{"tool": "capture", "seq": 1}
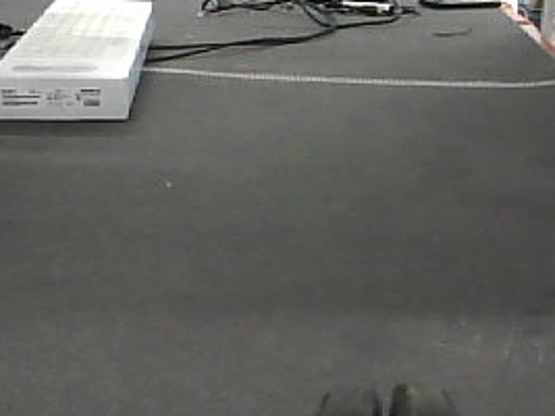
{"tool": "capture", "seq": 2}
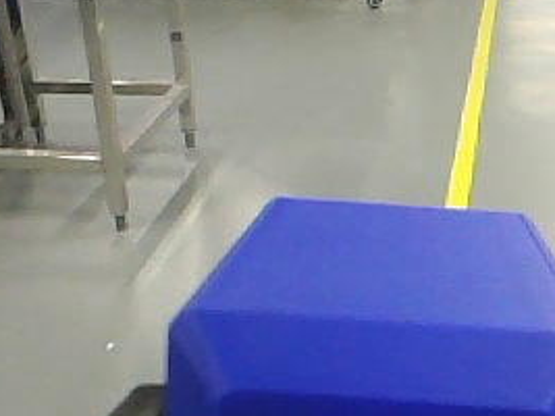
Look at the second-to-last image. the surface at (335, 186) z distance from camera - 88.9 centimetres
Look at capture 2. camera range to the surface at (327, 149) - 297.6 centimetres
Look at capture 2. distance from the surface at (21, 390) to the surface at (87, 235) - 64.5 centimetres
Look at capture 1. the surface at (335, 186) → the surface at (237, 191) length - 8.6 centimetres
